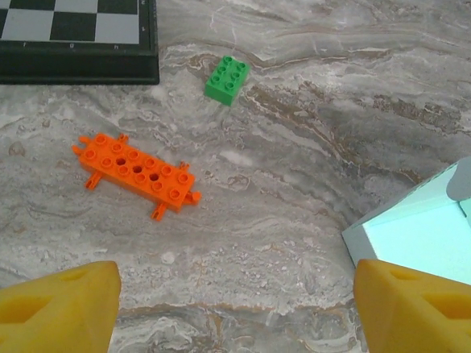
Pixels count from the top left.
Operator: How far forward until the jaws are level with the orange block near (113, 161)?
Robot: Roughly 175 mm.
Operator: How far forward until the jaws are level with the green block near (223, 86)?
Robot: Roughly 263 mm.
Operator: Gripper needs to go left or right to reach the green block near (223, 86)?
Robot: Left.
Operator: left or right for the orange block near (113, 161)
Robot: Left.
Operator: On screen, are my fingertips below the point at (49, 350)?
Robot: No.
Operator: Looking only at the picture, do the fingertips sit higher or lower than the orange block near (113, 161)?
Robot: Lower.
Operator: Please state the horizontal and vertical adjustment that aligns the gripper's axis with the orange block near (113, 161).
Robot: Left by 105 mm and down by 47 mm.
